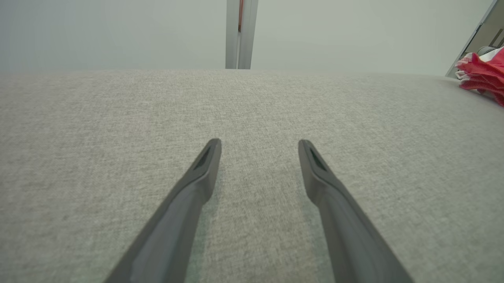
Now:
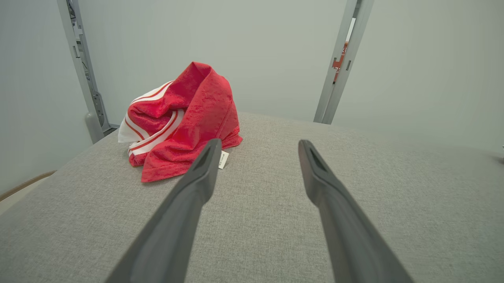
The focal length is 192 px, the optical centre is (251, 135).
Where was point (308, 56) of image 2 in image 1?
out of view
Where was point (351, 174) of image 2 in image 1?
[284, 185]
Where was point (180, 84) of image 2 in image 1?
out of view
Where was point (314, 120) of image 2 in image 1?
[226, 68]
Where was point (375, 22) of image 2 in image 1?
out of view
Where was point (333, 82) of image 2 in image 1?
[239, 5]
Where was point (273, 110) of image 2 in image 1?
[160, 61]
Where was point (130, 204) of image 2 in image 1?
out of view
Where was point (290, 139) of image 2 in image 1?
[124, 112]
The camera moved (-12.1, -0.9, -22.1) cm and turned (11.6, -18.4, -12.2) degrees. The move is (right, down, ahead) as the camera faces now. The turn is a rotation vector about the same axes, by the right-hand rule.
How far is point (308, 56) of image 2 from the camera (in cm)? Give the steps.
Match in image 1: out of view, so can't triangulate
Depth ≈ 68.7 cm
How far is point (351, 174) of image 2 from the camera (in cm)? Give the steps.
Match in image 1: (284, 185)
Lens distortion: small
Corrected for the turn = (284, 185) rotated by (-11.6, 18.4, 12.2) degrees = (341, 253)
Disparity in y = 253 - 174 = 79 px
Pixels from centre = 253 - 135 = 118 px
Depth = (focal length · move down - pixels from centre · move ahead) / disparity = (192 · (-0.9) - 118 · (-22.1)) / 79 = (-172.8 - (-2607.8)) / 79 = 2435 / 79 = 30.8 cm
